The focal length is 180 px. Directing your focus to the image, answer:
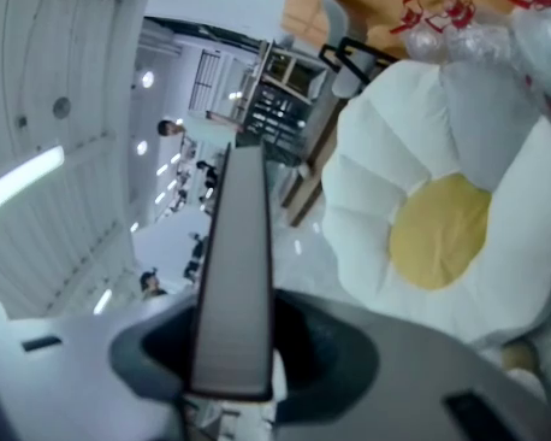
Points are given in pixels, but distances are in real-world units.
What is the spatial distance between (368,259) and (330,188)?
0.31m

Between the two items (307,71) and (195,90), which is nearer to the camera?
(307,71)

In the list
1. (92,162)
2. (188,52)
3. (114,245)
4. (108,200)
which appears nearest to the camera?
(92,162)

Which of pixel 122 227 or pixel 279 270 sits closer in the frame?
pixel 279 270

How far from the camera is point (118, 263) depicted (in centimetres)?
323.8

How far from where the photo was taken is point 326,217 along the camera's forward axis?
784 millimetres

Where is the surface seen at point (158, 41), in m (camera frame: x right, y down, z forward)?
(-3.467, -5.673, 3.345)

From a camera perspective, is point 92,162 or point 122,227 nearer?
point 92,162

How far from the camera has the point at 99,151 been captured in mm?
1527

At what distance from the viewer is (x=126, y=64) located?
1.22 metres

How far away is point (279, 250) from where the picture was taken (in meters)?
2.32

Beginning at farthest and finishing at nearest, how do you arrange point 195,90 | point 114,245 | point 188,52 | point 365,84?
point 195,90
point 188,52
point 114,245
point 365,84

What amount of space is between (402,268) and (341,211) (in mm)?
309

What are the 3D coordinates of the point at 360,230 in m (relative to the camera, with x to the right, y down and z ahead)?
(0.328, 0.042, 0.692)

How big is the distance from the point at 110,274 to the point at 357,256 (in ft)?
15.26

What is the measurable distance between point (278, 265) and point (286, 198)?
2.678 feet

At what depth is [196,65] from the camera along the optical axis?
5.02 meters

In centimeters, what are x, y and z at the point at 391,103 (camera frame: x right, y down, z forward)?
(34.0, -31.4, 41.9)

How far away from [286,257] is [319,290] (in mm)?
741

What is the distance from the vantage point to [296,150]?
6.996ft

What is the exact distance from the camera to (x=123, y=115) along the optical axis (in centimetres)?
159.4

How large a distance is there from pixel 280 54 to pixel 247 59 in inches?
174.59

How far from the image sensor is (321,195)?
173.0 cm
